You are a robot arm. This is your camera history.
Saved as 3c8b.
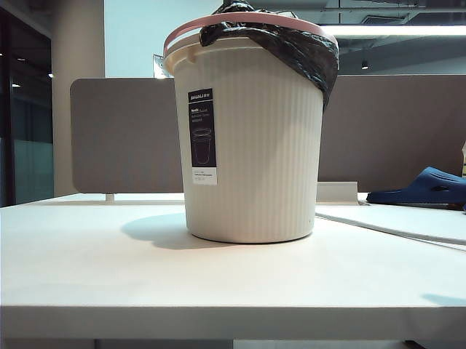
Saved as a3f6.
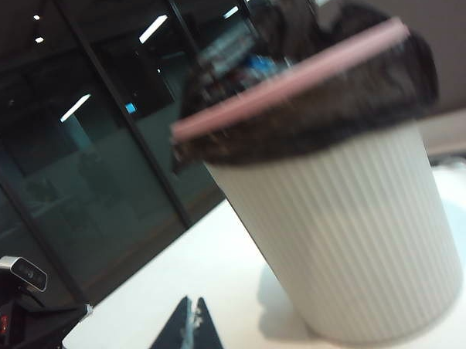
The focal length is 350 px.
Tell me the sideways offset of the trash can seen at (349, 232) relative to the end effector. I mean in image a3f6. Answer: 11.0 cm right
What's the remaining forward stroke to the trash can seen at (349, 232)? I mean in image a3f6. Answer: ~15.8 cm
